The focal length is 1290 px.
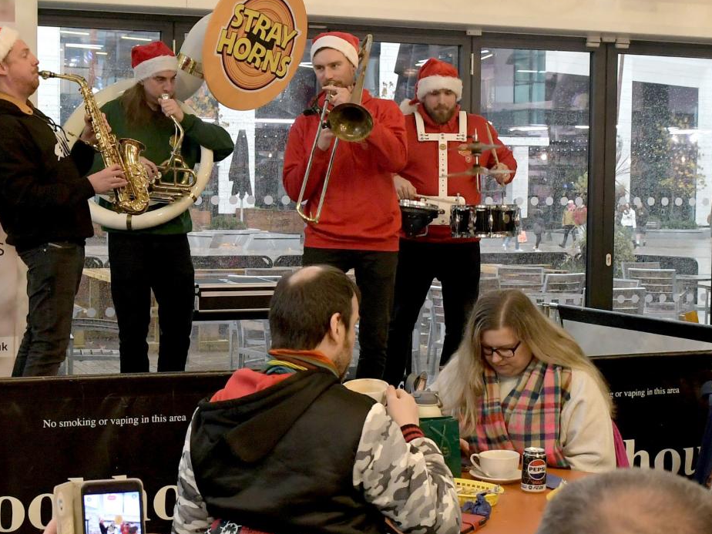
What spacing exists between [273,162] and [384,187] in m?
2.30

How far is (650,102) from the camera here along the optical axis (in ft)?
29.7

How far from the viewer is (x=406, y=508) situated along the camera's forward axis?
2.78 meters

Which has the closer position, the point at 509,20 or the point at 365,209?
the point at 365,209

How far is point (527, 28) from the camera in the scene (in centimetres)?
837

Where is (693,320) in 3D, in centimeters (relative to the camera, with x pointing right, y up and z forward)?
(235, -37, 896)

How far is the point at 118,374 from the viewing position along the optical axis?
4704mm

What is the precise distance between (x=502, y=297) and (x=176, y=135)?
242 centimetres

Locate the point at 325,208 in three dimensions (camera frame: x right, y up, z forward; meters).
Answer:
(-0.14, 0.27, 6.03)

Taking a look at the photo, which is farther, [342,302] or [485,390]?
[485,390]

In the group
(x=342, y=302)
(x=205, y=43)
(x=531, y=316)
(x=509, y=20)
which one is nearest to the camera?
(x=342, y=302)

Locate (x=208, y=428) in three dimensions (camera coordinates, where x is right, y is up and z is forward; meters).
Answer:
(-0.32, -0.35, 2.79)

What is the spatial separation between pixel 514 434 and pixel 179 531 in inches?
61.8

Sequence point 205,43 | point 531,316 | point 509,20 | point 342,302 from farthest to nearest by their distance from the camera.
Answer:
point 509,20 → point 205,43 → point 531,316 → point 342,302

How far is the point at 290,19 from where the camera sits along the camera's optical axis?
631 cm

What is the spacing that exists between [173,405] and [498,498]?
1.53 meters

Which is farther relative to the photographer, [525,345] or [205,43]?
[205,43]

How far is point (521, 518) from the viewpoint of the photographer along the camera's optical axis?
353 centimetres

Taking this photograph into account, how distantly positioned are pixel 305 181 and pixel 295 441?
3.45 m

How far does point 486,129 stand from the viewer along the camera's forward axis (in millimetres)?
6675

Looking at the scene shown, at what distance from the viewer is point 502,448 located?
4.15m

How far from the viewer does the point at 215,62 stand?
19.6ft

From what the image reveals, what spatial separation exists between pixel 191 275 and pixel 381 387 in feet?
9.65
